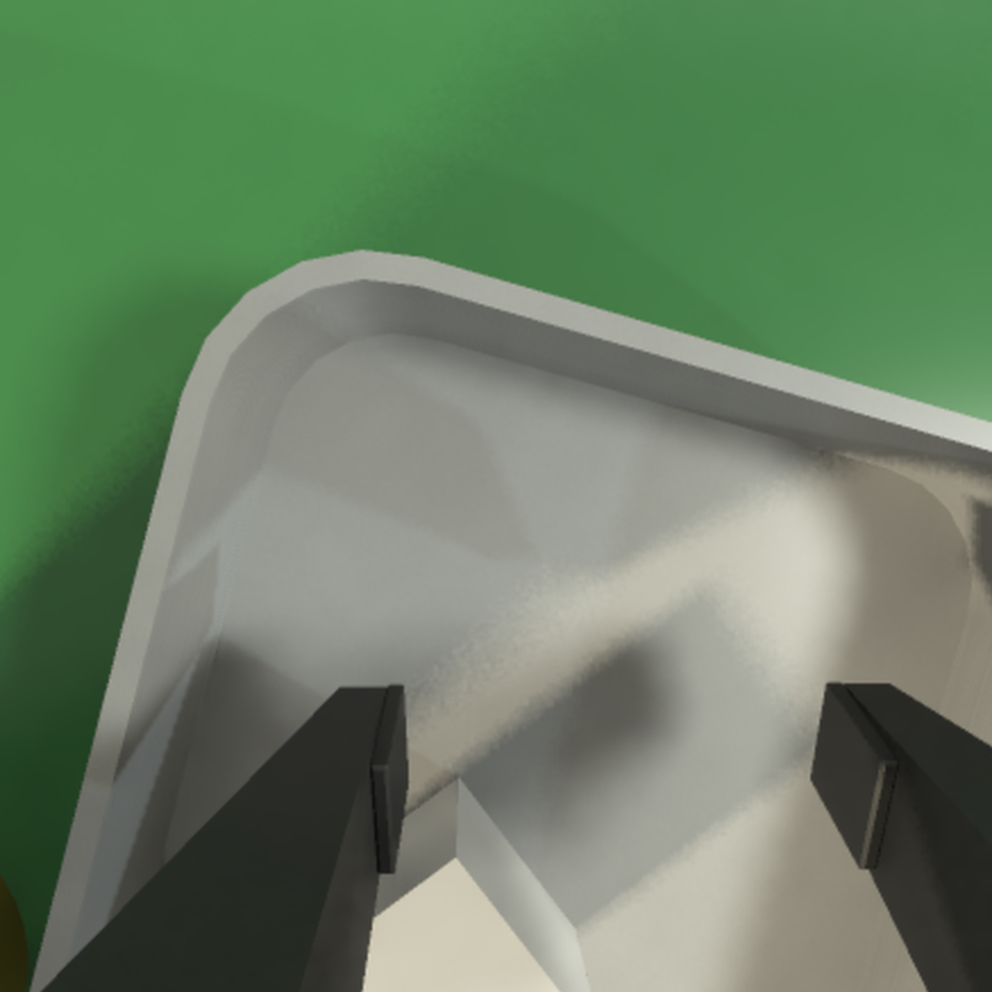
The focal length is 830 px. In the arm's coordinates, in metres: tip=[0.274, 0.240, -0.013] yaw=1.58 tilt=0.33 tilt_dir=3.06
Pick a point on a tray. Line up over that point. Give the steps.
Tray: pixel (600, 629)
Going straight down, the gripper lands at: (584, 686)
Error right in the image ≈ 0.003 m
Error up in the image ≈ 0.011 m
Image right, in the arm's axes = (cos(yaw), sin(yaw)) = (cos(1.58), sin(1.58)) = (-0.009, 1.000)
Image up, in the arm's axes = (-sin(yaw), cos(yaw)) = (-1.000, -0.009)
Move = error right × image right + error up × image up = 0.003 × (-0.009, 1.000) + 0.011 × (-1.000, -0.009) = (-0.011, 0.003) m
Target = tip + move = (0.274, 0.240) + (-0.011, 0.003) = (0.263, 0.243) m
Distance to move = √((-0.011)² + 0.003²) = 0.011 m
Already lined up (within 0.02 m)? 0.011 < 0.02, so yes
